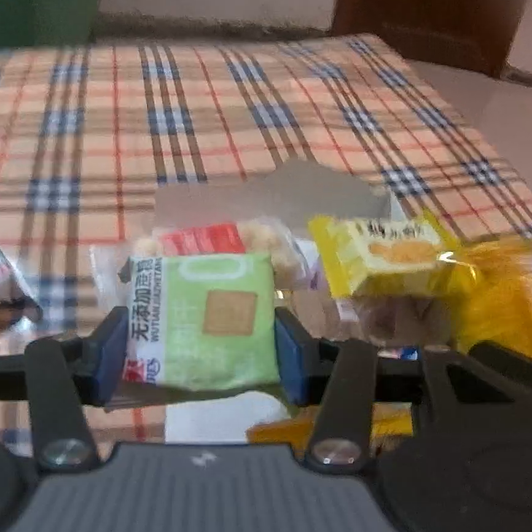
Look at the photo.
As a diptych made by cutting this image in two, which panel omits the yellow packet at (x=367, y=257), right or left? left
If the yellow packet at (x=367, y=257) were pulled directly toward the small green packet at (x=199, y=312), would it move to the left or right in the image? left
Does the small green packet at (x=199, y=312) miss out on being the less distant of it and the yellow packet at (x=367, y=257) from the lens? no
